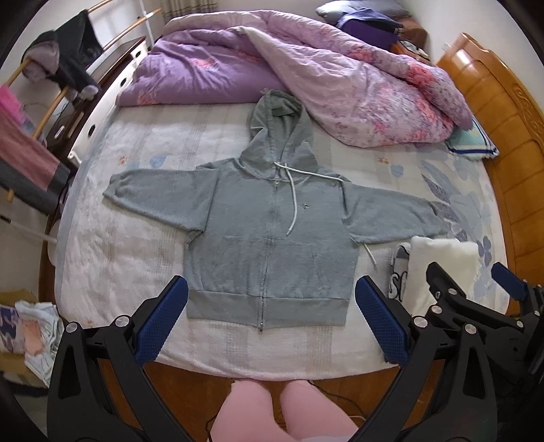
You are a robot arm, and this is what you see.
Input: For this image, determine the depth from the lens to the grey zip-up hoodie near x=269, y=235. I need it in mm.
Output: It's about 721 mm away.
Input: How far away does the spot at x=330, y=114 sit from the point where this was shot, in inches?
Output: 31.6 in or so.
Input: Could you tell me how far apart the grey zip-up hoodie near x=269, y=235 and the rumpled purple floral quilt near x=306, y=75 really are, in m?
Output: roughly 0.712 m
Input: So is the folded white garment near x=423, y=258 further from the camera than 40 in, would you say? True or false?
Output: False
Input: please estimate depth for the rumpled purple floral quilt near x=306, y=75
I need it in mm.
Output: Somewhere near 749 mm.
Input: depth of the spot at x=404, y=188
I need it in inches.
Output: 31.2 in, roughly.
